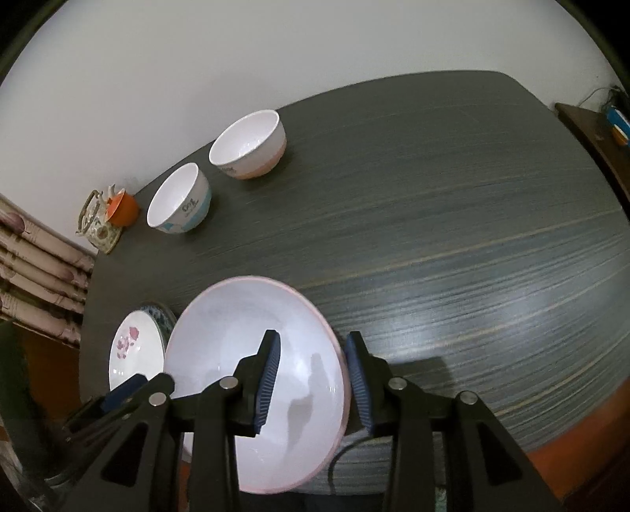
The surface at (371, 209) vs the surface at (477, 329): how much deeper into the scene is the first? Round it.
8 centimetres.
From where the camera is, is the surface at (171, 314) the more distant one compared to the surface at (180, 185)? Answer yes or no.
No.
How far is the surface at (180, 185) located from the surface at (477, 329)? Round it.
45 centimetres.
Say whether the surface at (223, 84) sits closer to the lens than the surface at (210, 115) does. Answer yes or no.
Yes.
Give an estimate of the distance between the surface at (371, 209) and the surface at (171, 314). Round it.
27 centimetres.
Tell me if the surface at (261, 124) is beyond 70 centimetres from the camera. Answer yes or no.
No.
